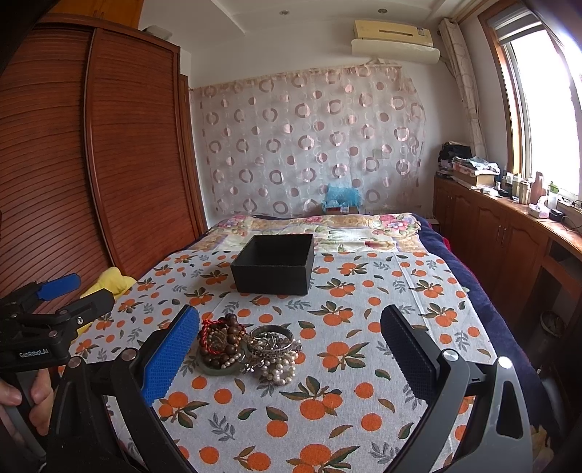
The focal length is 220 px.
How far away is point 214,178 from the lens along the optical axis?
2.294 metres

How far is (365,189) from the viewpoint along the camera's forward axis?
2080 mm

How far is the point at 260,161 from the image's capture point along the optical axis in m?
2.144

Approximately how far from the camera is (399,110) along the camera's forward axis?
1.664 metres

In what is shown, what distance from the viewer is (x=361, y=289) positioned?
1.189ft

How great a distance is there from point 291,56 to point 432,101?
1.475m

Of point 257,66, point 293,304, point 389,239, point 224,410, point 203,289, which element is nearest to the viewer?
point 224,410

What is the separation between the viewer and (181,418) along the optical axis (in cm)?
17.1

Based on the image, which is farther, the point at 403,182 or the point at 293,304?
the point at 403,182

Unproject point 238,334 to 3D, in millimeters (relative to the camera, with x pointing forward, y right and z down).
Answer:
(269, -67, 115)

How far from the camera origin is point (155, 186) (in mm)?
1059

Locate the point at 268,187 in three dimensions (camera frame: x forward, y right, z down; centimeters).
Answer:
(224.6, -21.5, -59.2)

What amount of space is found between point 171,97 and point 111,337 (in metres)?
1.420

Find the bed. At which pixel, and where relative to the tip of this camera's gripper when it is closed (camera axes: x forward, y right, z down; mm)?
(327,227), offset (1288, 241, -147)

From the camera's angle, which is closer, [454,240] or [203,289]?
[203,289]

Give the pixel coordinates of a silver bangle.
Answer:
[271, 337]

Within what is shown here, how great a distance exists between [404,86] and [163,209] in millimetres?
2303

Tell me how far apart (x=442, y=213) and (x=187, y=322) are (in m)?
2.288

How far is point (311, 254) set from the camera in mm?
414
